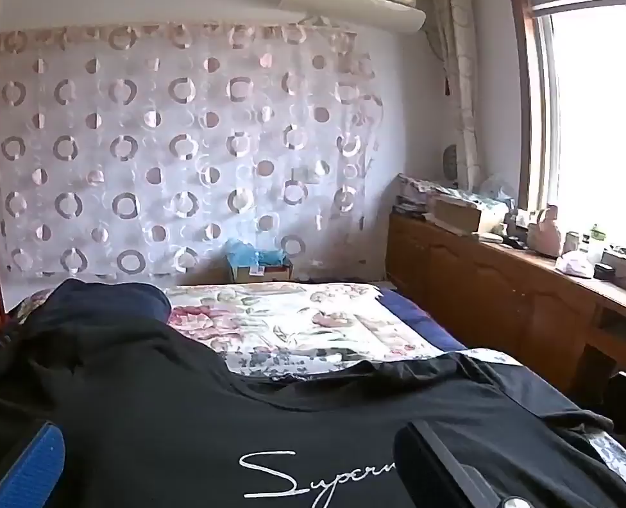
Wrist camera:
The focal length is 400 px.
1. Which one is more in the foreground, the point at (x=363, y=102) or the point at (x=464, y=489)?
the point at (x=464, y=489)
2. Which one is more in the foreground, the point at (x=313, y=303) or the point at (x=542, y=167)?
the point at (x=313, y=303)
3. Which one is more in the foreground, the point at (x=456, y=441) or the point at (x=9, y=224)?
the point at (x=456, y=441)
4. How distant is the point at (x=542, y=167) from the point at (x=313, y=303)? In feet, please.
4.6 feet
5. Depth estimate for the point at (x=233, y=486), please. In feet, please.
0.8 feet
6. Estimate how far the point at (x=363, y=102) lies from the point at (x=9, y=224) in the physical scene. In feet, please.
6.8 feet
